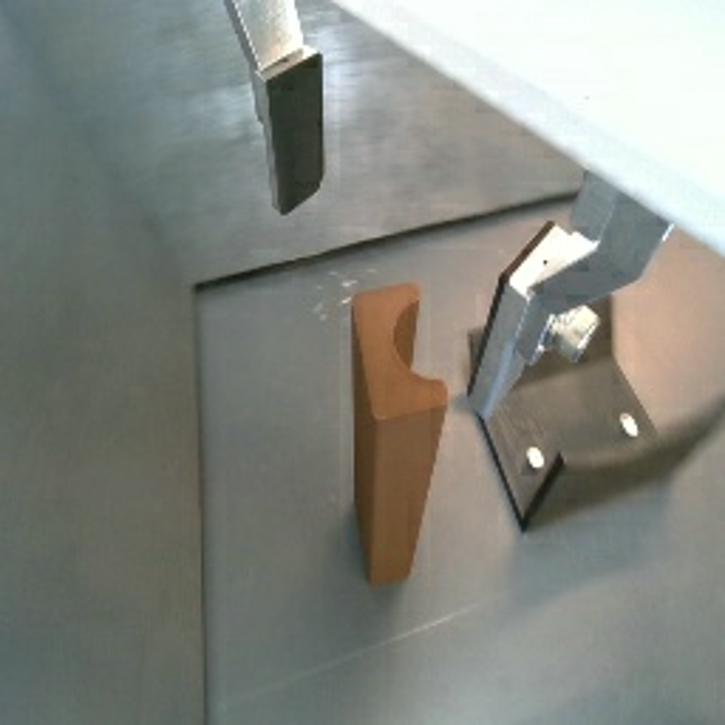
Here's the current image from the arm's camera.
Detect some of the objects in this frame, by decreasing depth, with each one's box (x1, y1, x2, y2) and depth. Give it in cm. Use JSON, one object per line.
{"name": "black metal bracket", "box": [479, 303, 725, 530], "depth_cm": 31.9}
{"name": "orange wooden block", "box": [351, 283, 447, 583], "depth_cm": 16.0}

